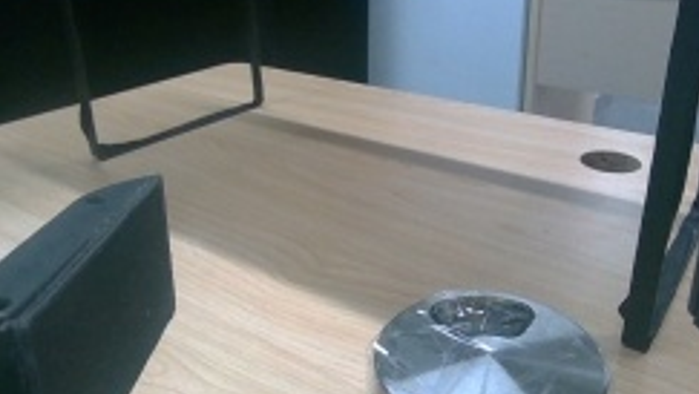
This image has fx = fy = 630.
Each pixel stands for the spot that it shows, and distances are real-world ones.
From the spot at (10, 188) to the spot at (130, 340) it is 0.596 meters.
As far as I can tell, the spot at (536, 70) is 1.886 meters from the camera.
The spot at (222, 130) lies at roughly 0.751 meters from the camera.
